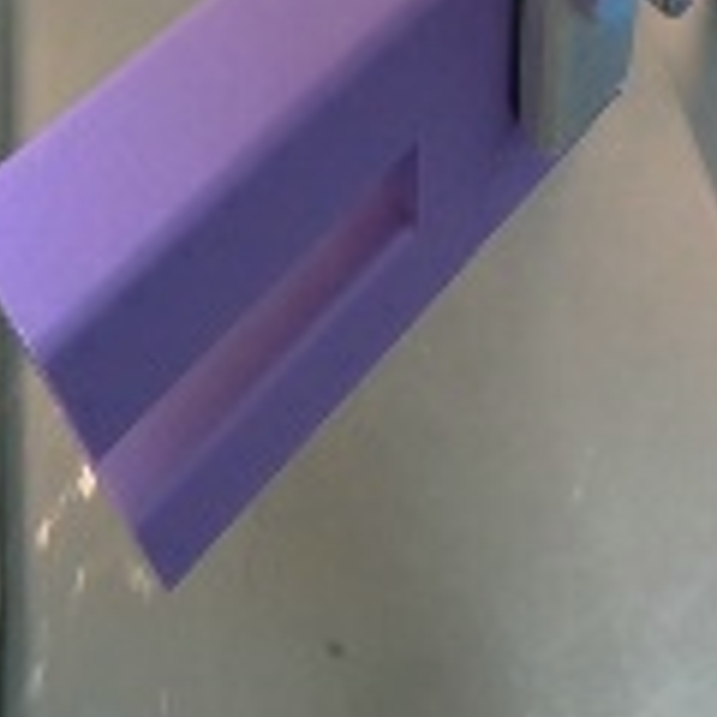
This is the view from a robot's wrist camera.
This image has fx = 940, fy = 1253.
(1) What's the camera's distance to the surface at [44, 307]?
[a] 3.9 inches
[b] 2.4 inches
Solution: [a]
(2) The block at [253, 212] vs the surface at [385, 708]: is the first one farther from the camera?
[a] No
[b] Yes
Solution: [a]
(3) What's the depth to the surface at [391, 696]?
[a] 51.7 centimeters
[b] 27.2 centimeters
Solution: [b]
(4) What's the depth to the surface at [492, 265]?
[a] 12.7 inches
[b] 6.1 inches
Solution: [a]
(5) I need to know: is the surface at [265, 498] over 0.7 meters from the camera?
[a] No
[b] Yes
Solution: [a]
